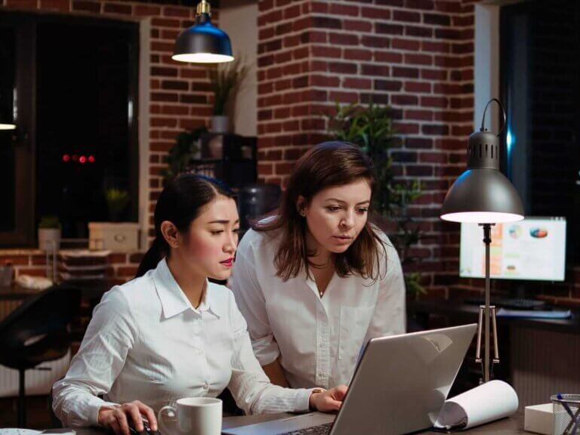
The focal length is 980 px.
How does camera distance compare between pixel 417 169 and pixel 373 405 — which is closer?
pixel 373 405

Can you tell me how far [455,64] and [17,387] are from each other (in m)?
3.15

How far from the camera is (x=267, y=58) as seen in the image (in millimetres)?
5335

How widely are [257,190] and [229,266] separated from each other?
2.74 meters

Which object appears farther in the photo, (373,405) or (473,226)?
(473,226)

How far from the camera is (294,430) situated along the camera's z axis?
2.05 m

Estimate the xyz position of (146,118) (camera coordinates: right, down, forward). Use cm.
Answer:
(-91, -63, 621)

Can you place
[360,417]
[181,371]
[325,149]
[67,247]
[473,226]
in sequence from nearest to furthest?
1. [360,417]
2. [181,371]
3. [325,149]
4. [473,226]
5. [67,247]

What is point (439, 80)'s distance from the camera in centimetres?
544

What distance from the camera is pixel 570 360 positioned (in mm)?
4884

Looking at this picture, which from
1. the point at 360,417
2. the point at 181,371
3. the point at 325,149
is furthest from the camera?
the point at 325,149

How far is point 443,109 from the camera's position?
17.9 feet

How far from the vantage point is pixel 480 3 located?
542 cm

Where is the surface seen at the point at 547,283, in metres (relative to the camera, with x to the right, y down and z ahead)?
(1.31, 0.34, 5.04)

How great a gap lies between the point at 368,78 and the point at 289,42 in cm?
46

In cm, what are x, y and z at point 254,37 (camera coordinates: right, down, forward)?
(-21, -108, 589)

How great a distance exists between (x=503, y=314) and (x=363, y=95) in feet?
4.77

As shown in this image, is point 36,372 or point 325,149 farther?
point 36,372

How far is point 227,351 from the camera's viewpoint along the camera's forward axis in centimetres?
237

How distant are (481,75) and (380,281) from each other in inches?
115

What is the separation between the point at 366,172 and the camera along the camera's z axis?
8.61ft

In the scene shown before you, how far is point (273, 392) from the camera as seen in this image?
2326mm

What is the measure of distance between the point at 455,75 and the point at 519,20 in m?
0.45
